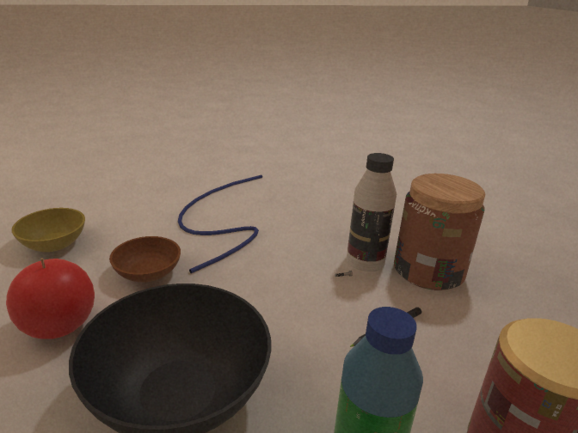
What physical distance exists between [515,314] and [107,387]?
432 mm

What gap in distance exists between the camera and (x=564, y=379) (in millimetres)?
303

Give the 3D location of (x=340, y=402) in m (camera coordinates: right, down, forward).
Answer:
(0.035, 0.131, 0.329)

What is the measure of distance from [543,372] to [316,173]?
1.945ft

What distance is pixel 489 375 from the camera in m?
0.347

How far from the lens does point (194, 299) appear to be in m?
0.453

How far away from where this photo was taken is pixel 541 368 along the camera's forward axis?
12.23 inches

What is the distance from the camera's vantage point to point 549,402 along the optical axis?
30.4cm

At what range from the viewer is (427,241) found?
0.530m

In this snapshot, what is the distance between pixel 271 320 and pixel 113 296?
18.4cm

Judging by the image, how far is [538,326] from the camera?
0.346 metres

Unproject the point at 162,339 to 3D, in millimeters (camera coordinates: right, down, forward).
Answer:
(-124, 120, 444)

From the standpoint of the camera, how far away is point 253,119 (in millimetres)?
1143

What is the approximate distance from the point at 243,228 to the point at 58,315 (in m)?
0.293

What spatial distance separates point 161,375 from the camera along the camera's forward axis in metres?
0.418

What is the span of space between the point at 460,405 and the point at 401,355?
0.544 feet

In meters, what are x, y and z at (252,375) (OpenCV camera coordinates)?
(-0.032, 0.136, 0.394)
